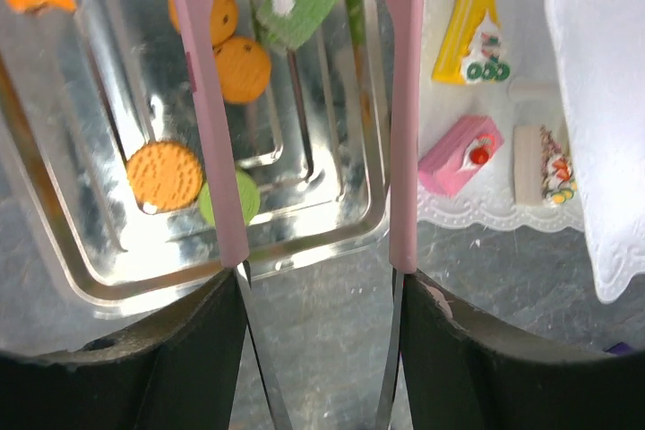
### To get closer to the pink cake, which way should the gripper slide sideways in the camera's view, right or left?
right

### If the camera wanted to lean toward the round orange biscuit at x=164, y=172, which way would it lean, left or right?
left

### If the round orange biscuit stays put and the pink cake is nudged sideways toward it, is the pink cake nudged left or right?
left

